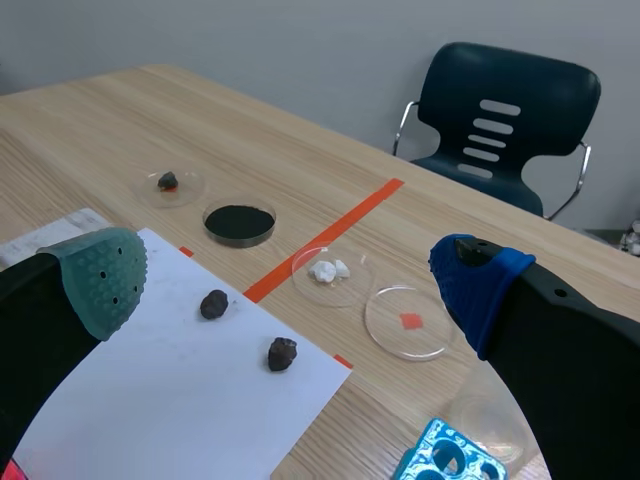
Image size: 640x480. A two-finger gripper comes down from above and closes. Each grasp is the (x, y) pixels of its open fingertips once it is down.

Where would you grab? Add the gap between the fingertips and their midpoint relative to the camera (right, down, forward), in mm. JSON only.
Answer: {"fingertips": [[257, 357], [308, 358]], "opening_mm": 44, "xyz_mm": [-38, 106, 344]}

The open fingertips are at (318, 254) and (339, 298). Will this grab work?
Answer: Yes

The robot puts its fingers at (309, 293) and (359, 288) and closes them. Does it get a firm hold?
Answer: No

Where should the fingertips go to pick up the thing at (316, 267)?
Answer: [[299, 280], [358, 266]]

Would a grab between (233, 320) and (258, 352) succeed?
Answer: No

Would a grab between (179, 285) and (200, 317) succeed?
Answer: No

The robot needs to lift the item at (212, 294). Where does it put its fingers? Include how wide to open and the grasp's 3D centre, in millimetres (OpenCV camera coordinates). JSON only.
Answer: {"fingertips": [[202, 295], [226, 322]], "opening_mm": 43, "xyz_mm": [-108, 68, 378]}

